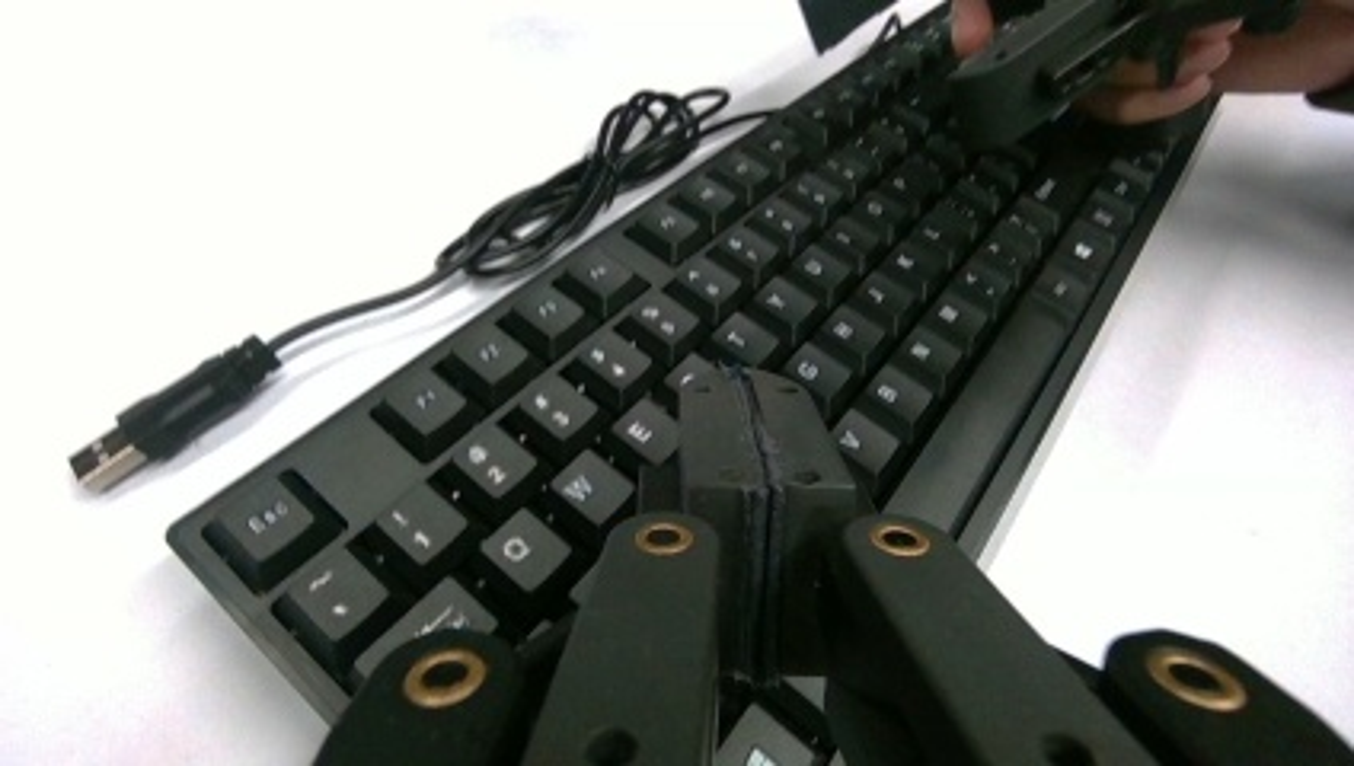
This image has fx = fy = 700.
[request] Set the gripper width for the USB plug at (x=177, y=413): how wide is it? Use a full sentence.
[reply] The real-world width of the USB plug at (x=177, y=413) is close to 0.013 meters.
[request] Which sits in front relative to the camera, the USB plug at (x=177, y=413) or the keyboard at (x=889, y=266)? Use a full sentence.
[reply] Between the USB plug at (x=177, y=413) and the keyboard at (x=889, y=266), the one that comes first in depth is the USB plug.
